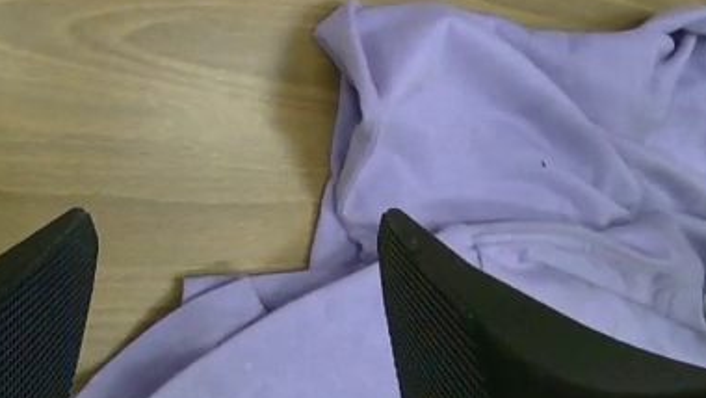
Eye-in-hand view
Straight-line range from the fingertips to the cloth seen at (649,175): 31.5 centimeters.
